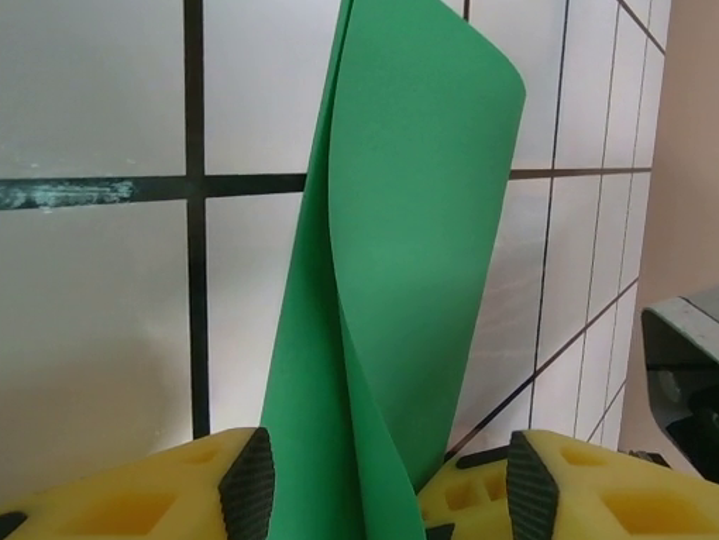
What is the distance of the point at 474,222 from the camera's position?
0.616 feet

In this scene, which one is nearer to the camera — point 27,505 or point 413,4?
point 27,505

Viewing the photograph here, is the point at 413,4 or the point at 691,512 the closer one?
the point at 691,512

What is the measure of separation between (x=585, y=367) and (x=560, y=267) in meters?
0.116

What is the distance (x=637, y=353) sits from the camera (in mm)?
556

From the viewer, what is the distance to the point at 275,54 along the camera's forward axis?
107 mm

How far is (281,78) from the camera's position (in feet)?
0.358

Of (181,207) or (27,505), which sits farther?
(181,207)

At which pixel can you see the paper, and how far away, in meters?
[398,234], 0.149 meters

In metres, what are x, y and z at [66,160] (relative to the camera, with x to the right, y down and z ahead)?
(-0.041, -0.015, 0.079)

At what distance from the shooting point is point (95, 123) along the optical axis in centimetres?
8.1

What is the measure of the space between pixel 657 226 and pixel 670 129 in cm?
9.4

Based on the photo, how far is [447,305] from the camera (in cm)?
17.9

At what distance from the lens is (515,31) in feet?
0.649

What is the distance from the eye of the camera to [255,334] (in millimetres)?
114

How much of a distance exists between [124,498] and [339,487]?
7.9cm

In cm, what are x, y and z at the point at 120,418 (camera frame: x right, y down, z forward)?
(-3.9, 2.4, 9.2)

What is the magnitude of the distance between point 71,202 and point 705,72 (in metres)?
0.577
